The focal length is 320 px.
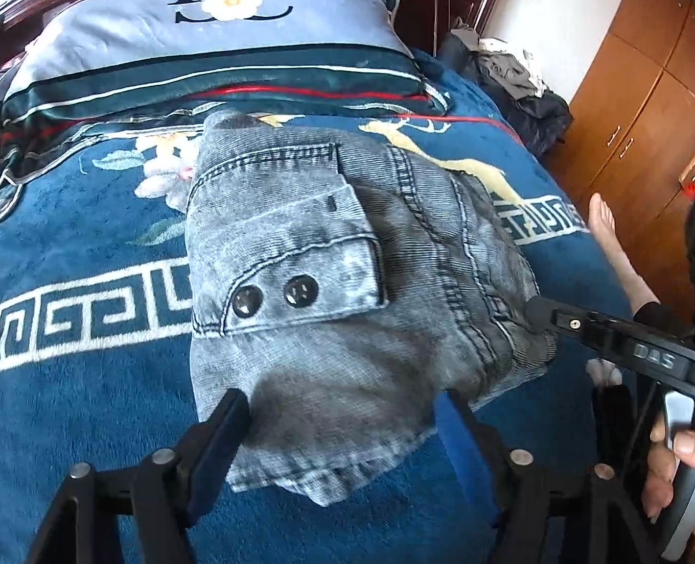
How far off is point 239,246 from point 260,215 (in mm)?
21

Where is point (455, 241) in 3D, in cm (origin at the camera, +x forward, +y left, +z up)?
(17.9, -6.4, 2.5)

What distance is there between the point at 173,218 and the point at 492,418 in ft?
0.86

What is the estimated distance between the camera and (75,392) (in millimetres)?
118

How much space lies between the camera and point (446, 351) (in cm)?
12.6

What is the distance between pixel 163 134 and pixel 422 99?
1.140 ft

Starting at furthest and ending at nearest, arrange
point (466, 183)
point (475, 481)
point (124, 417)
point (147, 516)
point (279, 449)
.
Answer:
point (466, 183) > point (124, 417) > point (279, 449) > point (475, 481) > point (147, 516)

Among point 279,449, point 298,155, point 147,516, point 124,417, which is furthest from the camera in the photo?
point 298,155

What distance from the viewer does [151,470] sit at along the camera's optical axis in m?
0.06

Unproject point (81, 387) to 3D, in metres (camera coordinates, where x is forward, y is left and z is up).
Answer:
(0.121, 0.149, -0.055)

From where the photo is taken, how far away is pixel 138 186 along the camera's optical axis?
226 millimetres

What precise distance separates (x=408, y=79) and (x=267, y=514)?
1.626 feet

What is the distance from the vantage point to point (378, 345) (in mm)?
116

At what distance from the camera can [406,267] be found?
147mm

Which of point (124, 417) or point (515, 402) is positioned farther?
point (515, 402)

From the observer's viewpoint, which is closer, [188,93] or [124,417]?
[124,417]

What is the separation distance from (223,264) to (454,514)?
0.17m

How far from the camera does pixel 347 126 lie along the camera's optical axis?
0.33 m

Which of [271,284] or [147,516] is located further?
[271,284]

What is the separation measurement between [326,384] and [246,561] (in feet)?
0.32

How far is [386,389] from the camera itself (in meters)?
0.10

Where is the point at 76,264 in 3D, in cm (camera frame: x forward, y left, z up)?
(16.7, 19.8, 1.9)

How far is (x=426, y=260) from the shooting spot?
0.15 m
